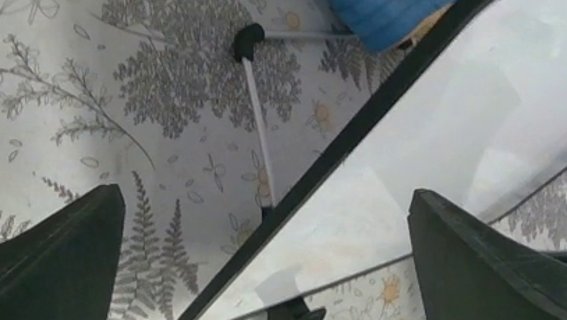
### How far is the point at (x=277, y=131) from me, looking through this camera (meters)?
around 0.348 meters

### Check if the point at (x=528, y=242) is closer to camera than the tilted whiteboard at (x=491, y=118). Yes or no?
no

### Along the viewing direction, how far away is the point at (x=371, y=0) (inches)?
around 14.4 inches

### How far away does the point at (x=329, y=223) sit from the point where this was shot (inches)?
around 9.3 inches

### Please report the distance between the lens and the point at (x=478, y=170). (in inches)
around 11.2 inches

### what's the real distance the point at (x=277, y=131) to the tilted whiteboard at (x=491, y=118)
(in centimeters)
around 14.6 centimeters

